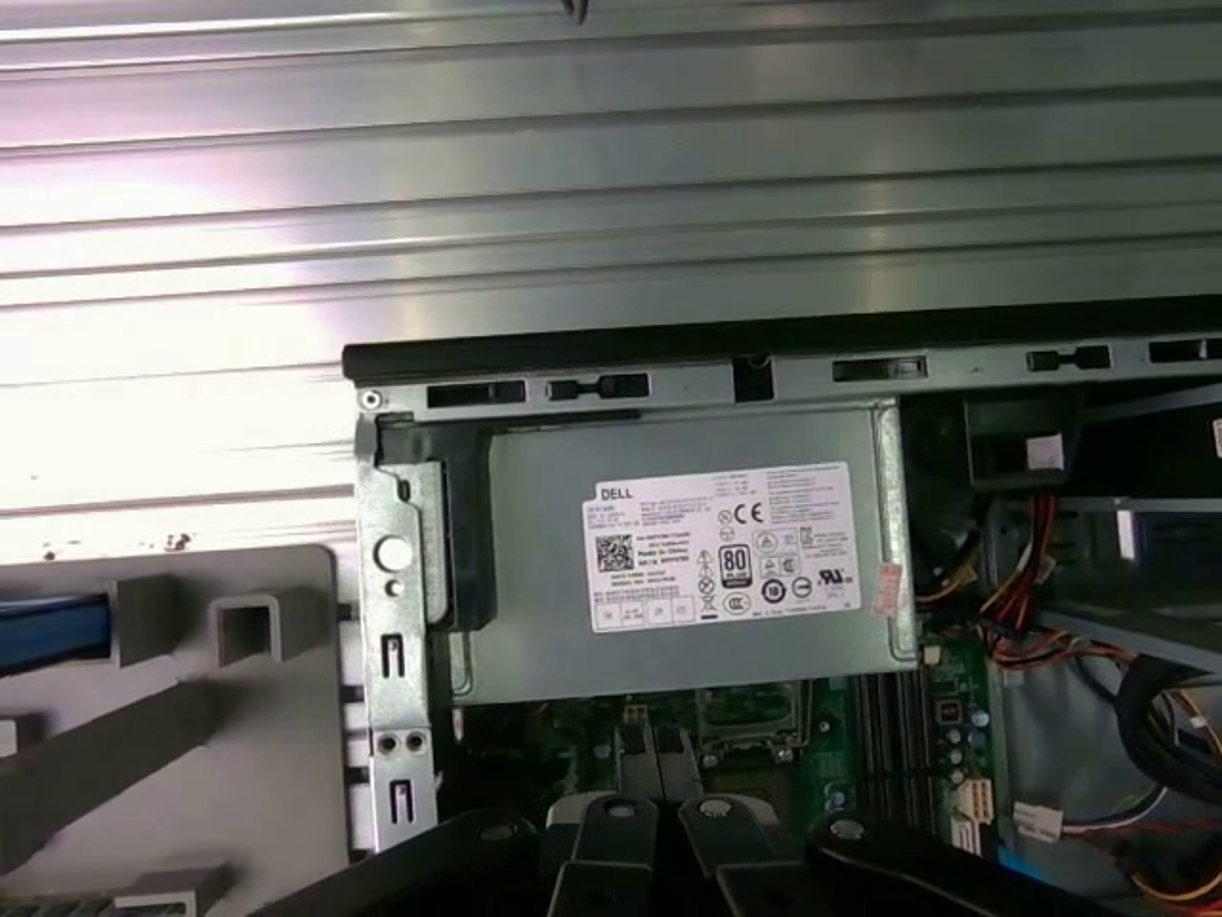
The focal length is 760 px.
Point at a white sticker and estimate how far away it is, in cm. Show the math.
Pixel: (728, 545)
Endpoints: (588, 559), (854, 535)
Span in the image = sqrt((854 - 588)**2 + (559 - 535)**2) = 267 px
True span ~ 7.7 cm
Distance from the camera = focal length * true span / span in the image = 760 * 7.7 / 267 = 21.9 cm
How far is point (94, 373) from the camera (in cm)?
37.2
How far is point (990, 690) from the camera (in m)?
0.36
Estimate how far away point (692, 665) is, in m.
0.21
